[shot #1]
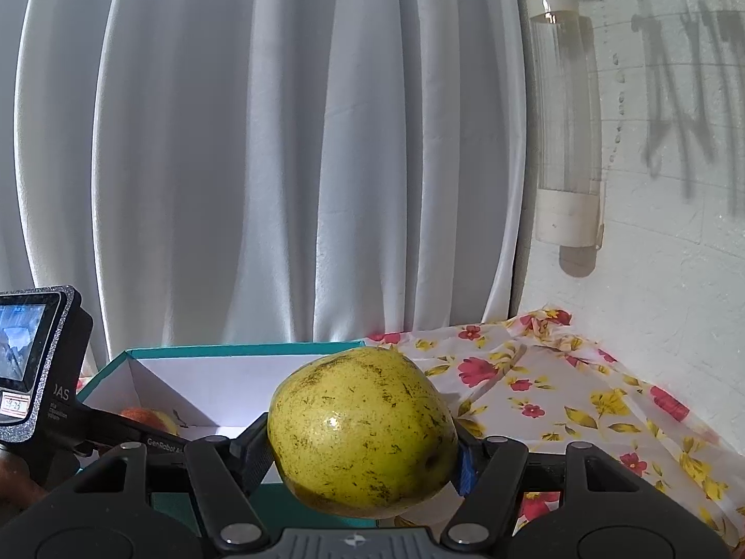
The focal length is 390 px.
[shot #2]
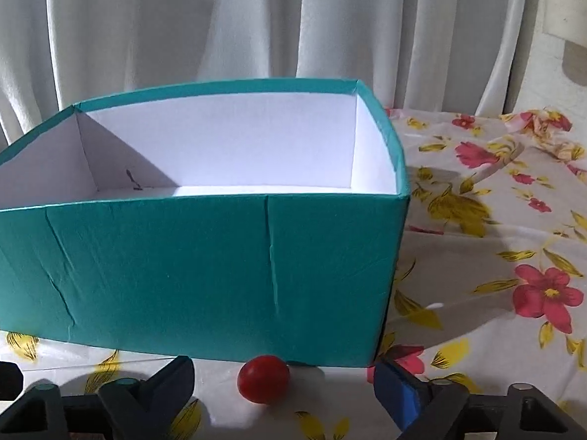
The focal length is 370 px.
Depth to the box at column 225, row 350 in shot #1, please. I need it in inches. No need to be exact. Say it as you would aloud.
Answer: Sixteen inches.
